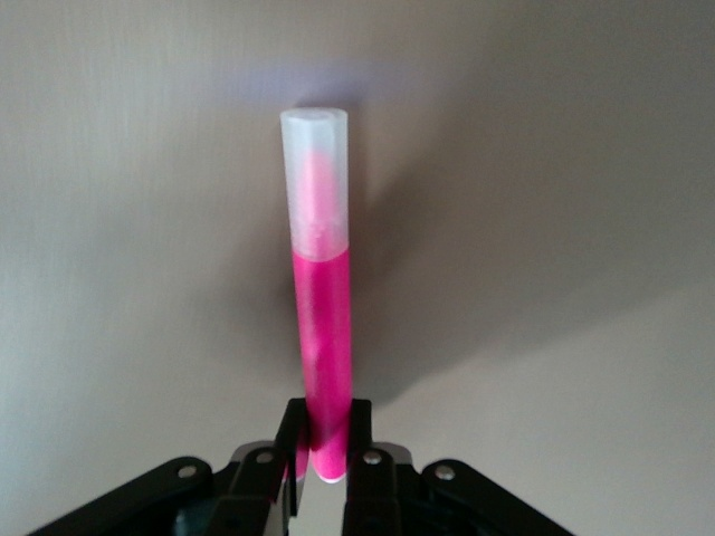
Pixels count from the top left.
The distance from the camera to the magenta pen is 4 in.
